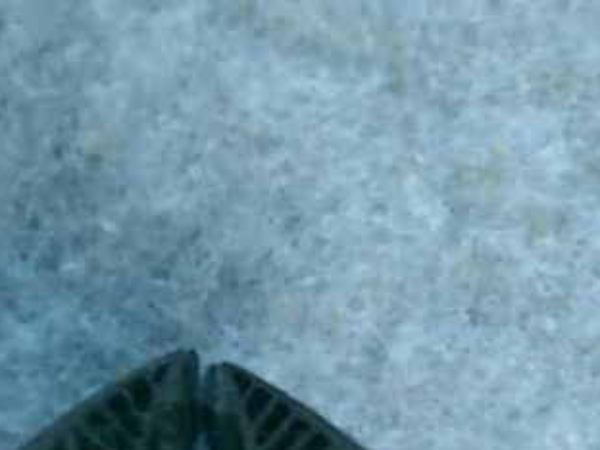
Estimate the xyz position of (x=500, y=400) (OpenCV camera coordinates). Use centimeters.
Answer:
(3.1, 2.8, 13.8)

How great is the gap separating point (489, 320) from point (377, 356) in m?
0.02

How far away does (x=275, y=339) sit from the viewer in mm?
134

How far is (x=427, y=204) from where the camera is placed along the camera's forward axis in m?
0.14

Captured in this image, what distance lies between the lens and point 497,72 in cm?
14.3

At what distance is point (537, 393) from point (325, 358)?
0.111 feet

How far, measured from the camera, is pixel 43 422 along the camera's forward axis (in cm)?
12.8

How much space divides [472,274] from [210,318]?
4.2 centimetres

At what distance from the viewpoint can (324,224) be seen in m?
0.14

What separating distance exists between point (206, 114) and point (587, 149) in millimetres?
62

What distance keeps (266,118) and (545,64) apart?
4.7 cm

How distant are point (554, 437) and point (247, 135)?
67mm

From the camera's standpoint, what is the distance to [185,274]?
13.3 cm

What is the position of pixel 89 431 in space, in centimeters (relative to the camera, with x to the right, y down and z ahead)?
(-2.5, 2.5, 10.4)

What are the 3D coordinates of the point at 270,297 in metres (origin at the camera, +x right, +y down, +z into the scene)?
(-0.005, 0.011, 0.134)

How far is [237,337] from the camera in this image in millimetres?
133

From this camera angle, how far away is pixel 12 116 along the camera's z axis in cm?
13.2

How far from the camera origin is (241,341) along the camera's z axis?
0.437 feet
